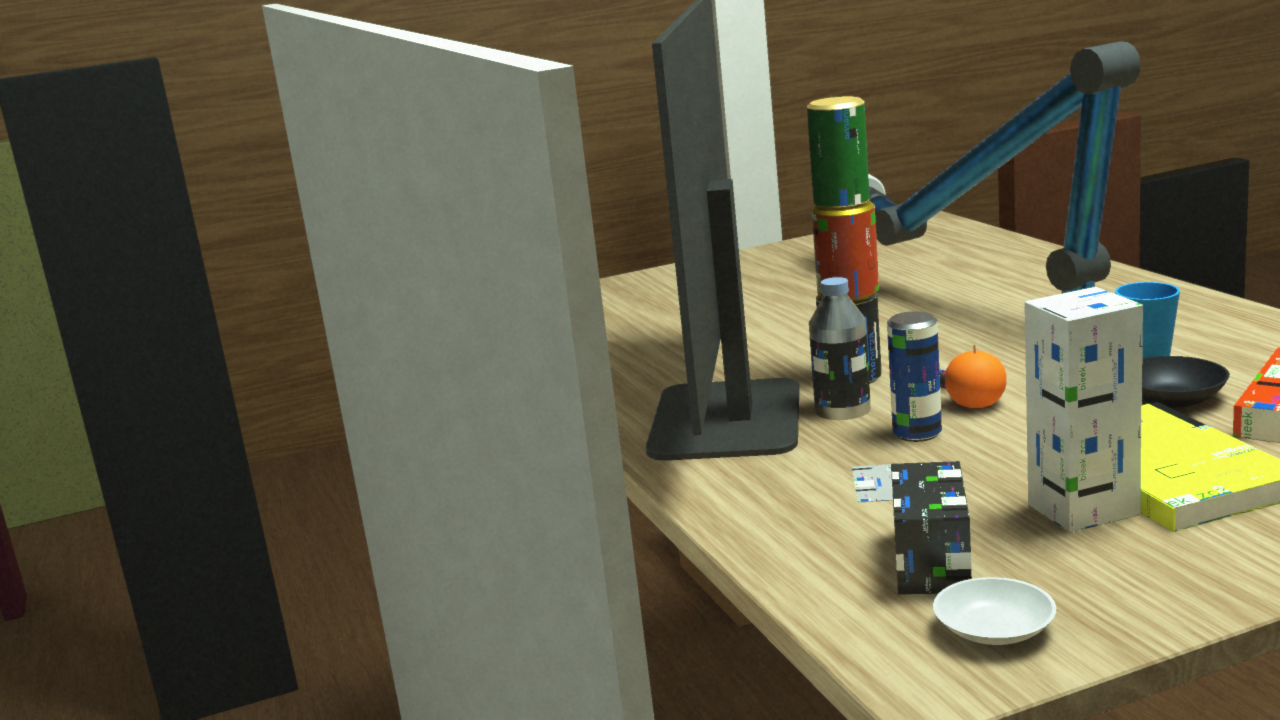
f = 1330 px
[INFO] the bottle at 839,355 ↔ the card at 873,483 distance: 0.20m
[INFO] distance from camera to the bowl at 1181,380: 1.50m
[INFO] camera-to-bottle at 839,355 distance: 1.50m
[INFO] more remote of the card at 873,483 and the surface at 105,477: the surface at 105,477
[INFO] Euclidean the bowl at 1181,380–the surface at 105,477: 1.99m
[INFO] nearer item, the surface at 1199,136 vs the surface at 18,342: the surface at 18,342
